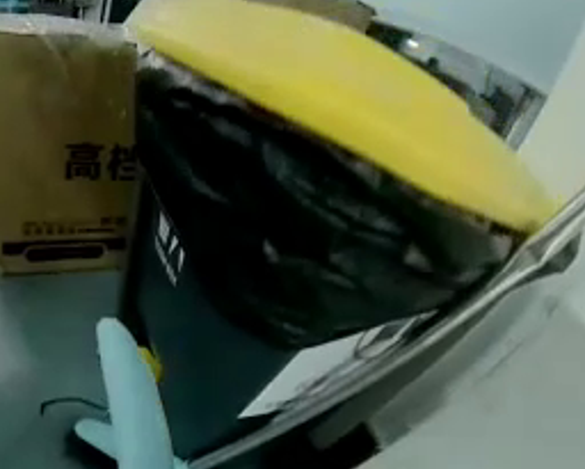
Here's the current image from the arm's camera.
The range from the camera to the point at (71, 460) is 35 cm.
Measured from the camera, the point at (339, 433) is 54 cm away.
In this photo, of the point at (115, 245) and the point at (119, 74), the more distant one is the point at (115, 245).
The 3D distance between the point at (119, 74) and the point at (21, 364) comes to 53 cm.
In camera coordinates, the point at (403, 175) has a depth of 17 cm.
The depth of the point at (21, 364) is 43 cm.
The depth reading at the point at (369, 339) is 29 cm.
